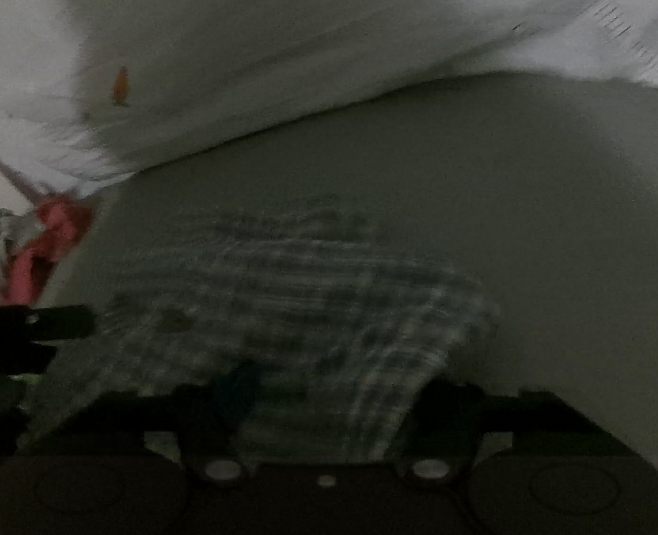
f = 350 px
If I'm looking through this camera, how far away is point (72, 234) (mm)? 478 millimetres
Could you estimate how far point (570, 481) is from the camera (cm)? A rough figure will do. 4 centimetres
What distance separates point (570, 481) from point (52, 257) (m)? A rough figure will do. 0.67 metres
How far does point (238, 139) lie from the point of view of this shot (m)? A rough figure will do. 0.40 metres
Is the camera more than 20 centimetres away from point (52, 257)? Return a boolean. true
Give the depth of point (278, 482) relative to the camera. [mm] 50 millimetres
